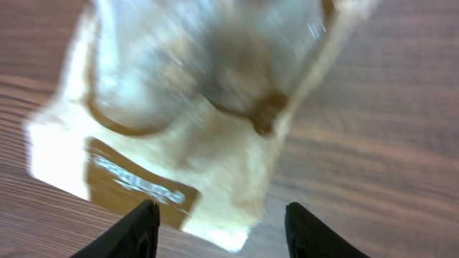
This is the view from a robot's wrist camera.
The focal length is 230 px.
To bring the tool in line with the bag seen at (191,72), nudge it left.
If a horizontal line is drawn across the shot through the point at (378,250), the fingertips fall above it.
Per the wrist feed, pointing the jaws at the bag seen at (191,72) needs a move up.
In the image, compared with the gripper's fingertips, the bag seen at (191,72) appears higher.
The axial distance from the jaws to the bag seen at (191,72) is 6.6 cm.
